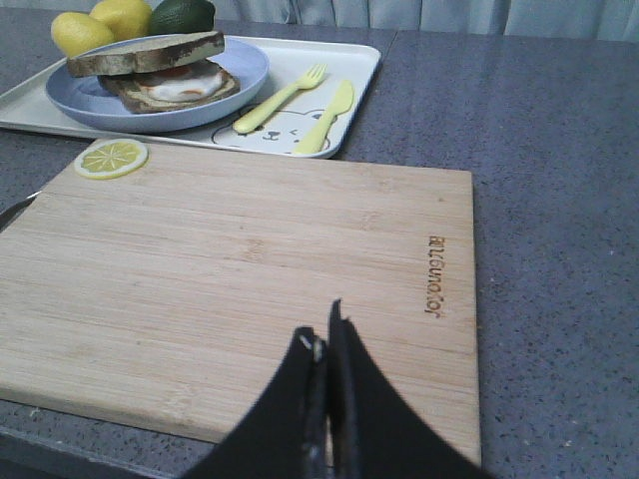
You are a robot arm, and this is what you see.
### Looking through the camera, how would the bread at column 154, row 54 have to move, left/right, up/down and forward/back, to end up at the egg at column 192, row 82? Use mm.
27 mm right, 17 mm down, 27 mm forward.

### To end up at the tray at column 27, row 110, should the egg be nudged left or right?
Left.

### To get to the plate at column 81, row 99 in this view, which way must the egg slide, left or right?
Left.

